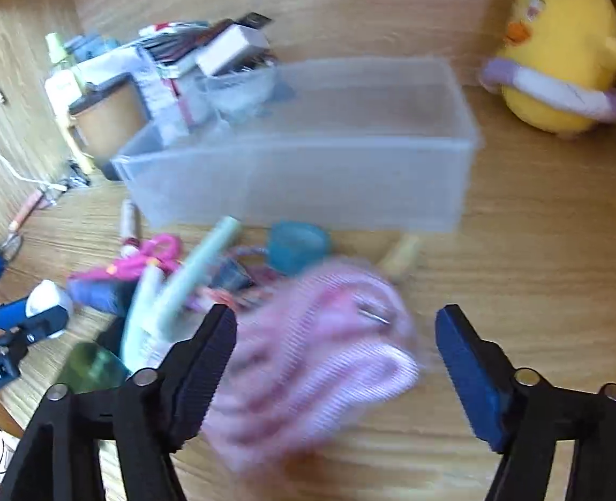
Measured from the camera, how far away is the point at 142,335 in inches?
7.18

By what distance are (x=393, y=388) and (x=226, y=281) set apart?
109mm

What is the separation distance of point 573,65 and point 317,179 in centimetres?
24.5

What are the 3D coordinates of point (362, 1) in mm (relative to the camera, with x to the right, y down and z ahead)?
(62, -304, 319)

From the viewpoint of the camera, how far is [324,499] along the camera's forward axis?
0.122 metres

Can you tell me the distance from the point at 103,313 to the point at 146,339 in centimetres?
7.8

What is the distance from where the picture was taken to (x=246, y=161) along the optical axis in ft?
0.655

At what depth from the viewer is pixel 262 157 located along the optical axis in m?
0.194

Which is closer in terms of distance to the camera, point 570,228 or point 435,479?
point 435,479

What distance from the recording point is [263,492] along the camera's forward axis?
129 mm

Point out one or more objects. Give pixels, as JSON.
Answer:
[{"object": "pink mesh pouch", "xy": [319, 365]}]

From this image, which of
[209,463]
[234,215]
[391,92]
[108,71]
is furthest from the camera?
[108,71]

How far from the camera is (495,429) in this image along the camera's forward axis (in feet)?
0.199

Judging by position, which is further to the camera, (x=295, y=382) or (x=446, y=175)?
(x=446, y=175)

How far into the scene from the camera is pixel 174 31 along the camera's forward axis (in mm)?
307

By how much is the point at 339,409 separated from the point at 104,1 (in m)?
0.635

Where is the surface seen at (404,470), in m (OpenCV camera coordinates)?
(0.042, 0.103, 0.124)

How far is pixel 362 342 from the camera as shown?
0.464ft
